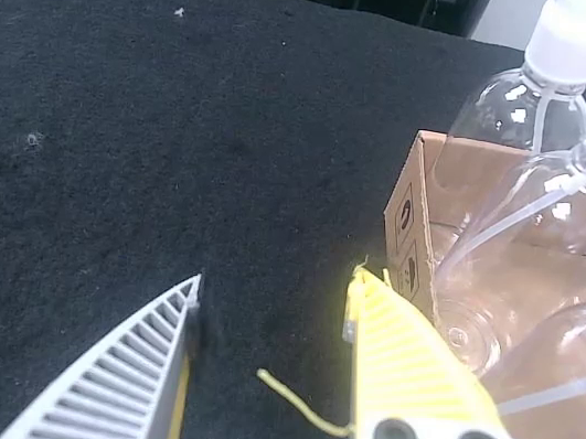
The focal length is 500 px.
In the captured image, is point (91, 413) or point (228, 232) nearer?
point (91, 413)

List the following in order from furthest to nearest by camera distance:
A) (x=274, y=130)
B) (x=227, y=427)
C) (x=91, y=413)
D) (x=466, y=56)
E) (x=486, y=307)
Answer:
(x=466, y=56)
(x=274, y=130)
(x=486, y=307)
(x=227, y=427)
(x=91, y=413)

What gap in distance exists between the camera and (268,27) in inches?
14.91

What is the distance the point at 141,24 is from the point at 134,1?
0.035 m

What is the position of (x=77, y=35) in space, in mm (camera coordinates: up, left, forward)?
(124, 145, 331)

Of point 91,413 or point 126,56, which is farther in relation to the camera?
point 126,56

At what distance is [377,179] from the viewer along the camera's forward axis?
0.282 metres

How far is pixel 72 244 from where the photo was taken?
0.219 m

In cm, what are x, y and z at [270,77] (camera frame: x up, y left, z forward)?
(9.5, 1.5, 33.3)

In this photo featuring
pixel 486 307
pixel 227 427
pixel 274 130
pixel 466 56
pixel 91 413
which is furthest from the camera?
pixel 466 56

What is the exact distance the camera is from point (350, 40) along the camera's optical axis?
383mm

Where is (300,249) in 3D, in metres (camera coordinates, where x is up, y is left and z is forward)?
(-0.014, -0.004, 0.239)

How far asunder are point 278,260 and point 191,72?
159mm

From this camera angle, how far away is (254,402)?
0.186m

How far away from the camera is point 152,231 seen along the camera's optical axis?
0.231 m

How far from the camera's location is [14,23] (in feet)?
1.078

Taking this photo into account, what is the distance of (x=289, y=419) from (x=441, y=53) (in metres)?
0.309

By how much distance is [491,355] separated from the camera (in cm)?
21.4

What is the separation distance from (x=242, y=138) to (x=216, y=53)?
9.1 cm

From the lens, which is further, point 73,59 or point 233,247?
point 73,59

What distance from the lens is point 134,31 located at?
345 mm

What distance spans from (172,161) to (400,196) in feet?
0.390

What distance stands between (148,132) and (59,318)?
121 millimetres
